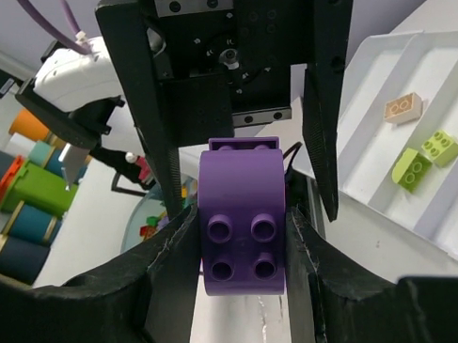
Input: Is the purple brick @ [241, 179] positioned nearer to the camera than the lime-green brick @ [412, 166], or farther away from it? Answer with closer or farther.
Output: closer
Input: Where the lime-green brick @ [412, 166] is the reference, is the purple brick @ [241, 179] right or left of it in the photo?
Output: left
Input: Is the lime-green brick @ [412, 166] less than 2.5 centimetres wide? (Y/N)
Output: N
